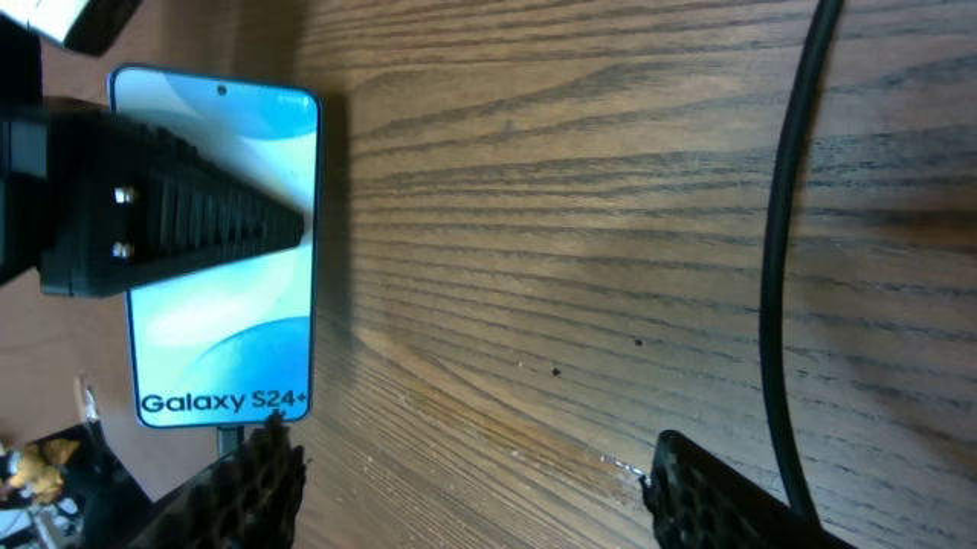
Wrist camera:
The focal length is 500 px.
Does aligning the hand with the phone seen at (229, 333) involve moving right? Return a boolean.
false
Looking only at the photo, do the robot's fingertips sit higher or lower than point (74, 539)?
higher
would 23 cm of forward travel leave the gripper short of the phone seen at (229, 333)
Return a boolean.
false
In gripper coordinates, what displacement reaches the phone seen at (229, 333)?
left 11.2 cm; down 4.3 cm; forward 11.3 cm
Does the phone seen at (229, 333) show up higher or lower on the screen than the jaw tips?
higher
